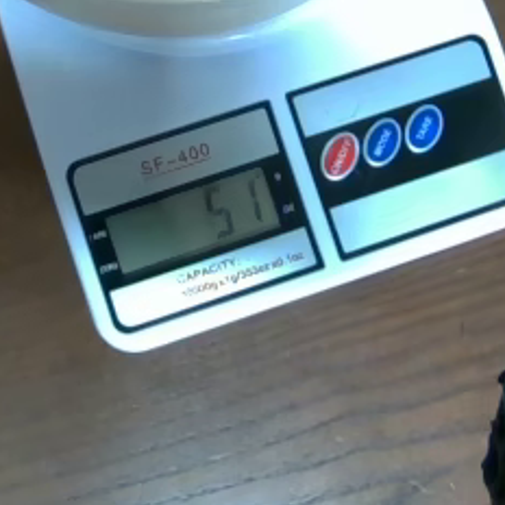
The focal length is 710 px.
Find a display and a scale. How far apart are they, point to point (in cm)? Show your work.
Display: at (220, 212), depth ~ 22.0 cm
Scale: at (273, 166), depth ~ 22.2 cm
Difference in the image plane ~ 2.2 cm
Depth difference = 22.2 - 22.0 = 0.2 cm
Straight-line distance = sqrt(difference in the image plane**2 + depth difference**2) = sqrt(2.2**2 + 0.2**2) = 2.2 cm
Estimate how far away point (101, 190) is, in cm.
22.0
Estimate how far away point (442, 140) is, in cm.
22.4
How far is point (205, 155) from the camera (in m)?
0.22
